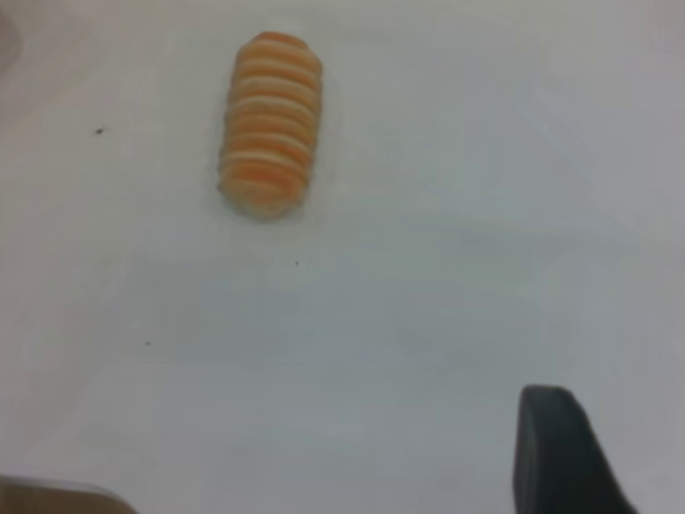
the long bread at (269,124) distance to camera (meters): 0.493
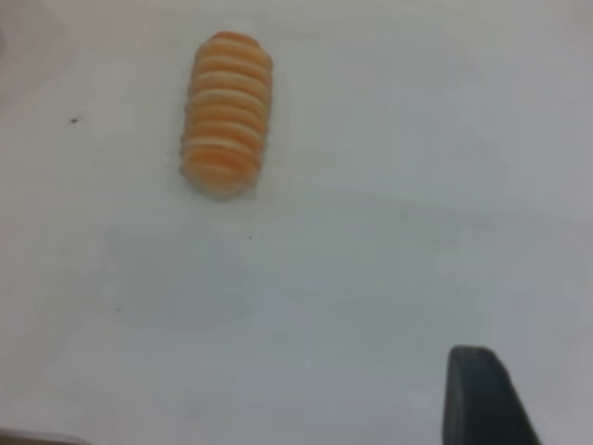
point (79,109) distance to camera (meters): 0.547
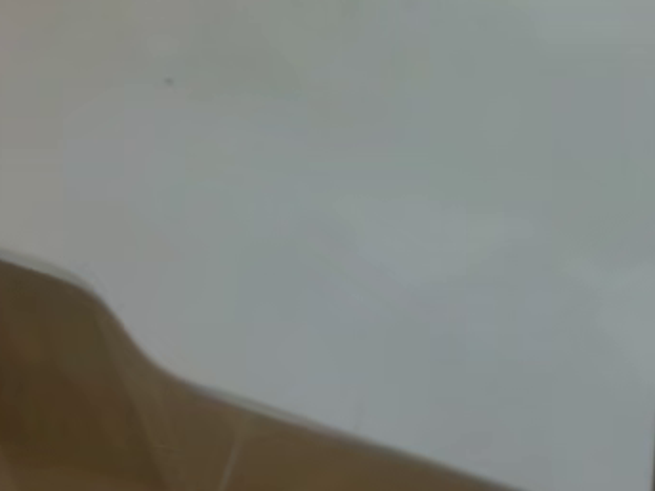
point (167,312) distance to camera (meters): 0.442
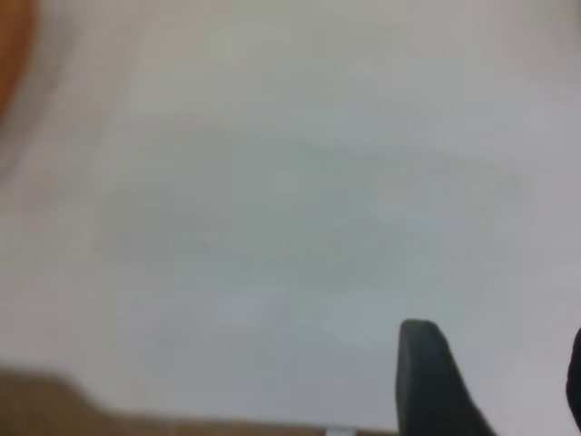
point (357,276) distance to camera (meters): 0.442
